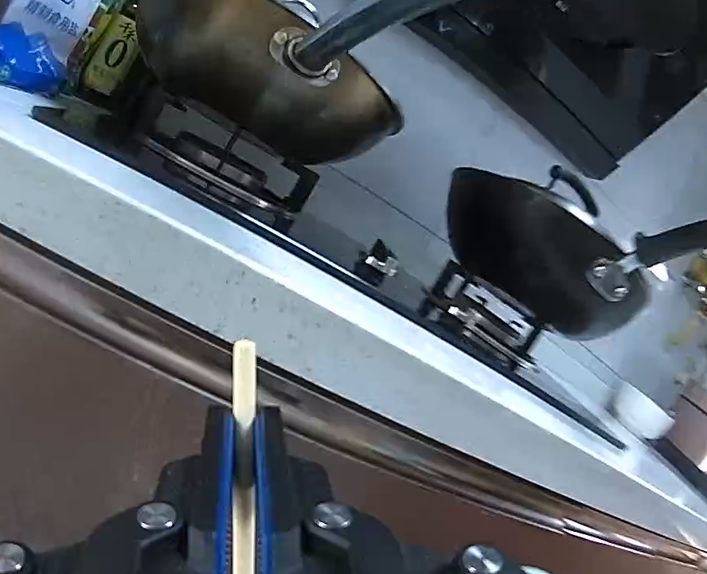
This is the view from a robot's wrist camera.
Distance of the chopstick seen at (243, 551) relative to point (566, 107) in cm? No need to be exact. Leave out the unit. 91
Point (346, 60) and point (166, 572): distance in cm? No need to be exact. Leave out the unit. 38
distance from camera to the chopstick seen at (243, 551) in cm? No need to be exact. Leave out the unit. 11
